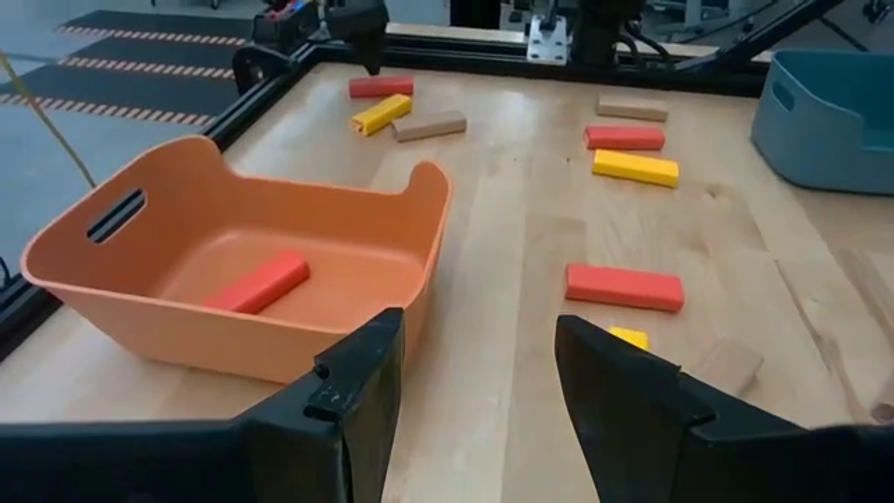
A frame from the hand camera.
**Question:** What's the lateral misalignment of the orange bin @ (x=215, y=221) relative to the jaws? Reply in plain English.
**Answer:** With respect to the gripper tips, the lateral displacement of the orange bin @ (x=215, y=221) is 18.8 centimeters to the left.

**Question:** How far forward along the approach axis does the orange bin @ (x=215, y=221) sit relative to the gripper's fingertips? Reply in plain English.
**Answer:** To be level with the orange bin @ (x=215, y=221), the gripper must still advance 23.1 centimeters.

**Question:** Ignoring left-right and up-down, how far ahead of the fingers along the approach axis is the yellow block @ (x=650, y=169)? Reply in plain English.
**Answer:** Moving straight along its axis, the tool tip reaches the level of the yellow block @ (x=650, y=169) after 31.1 centimeters.

**Question:** For the smooth red block @ (x=634, y=288), what's the left/right correction for the gripper? Reply in plain English.
**Answer:** The left/right gap between the gripper fingers and the smooth red block @ (x=634, y=288) measures 11.2 centimeters to the right.

